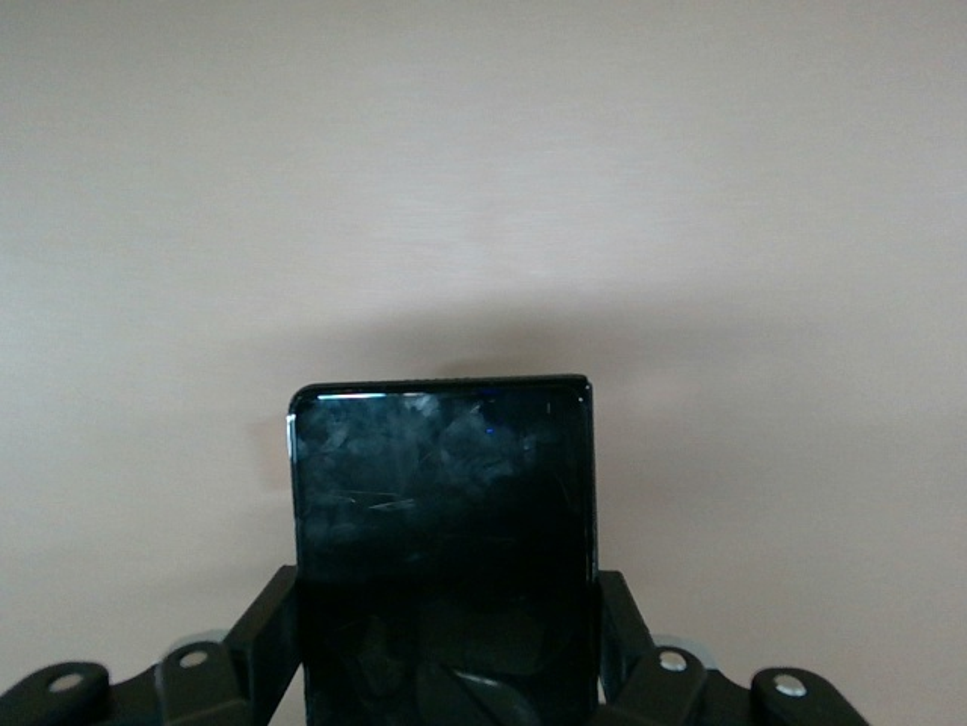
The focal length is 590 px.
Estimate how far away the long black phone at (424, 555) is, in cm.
13.9
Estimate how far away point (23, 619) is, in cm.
24.9
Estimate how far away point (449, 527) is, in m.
0.14
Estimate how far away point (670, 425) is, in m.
0.23
